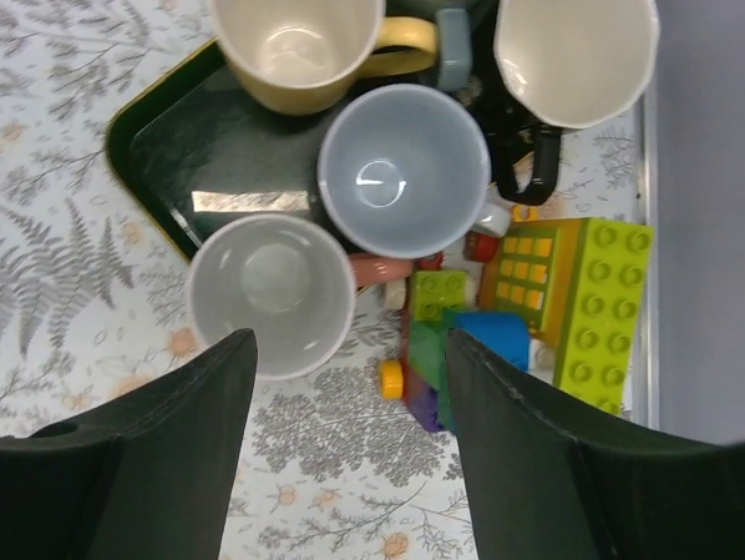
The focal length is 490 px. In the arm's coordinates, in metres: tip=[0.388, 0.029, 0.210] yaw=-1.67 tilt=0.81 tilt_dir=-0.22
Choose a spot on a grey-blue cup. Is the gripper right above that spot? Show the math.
Grey-blue cup: at (405, 170)
Where the gripper would land: (327, 297)
Gap right in the image: about 0.052 m
Gap up in the image: about 0.075 m
Image right, in the arm's axes = (cos(yaw), sin(yaw)) = (cos(-1.67), sin(-1.67)) = (-0.099, -0.995)
Image up, in the arm's axes = (-sin(yaw), cos(yaw)) = (0.995, -0.099)
Move = gap right * image right + gap up * image up = 0.052 * (-0.099, -0.995) + 0.075 * (0.995, -0.099) = (0.069, -0.059) m
Goal = tip + move = (0.388, 0.029) + (0.069, -0.059) = (0.457, -0.030) m
Distance to move = sqrt(0.069^2 + (-0.059)^2) = 0.091 m
Lined up (within 0.02 m)? 0.091 >= 0.02, so no
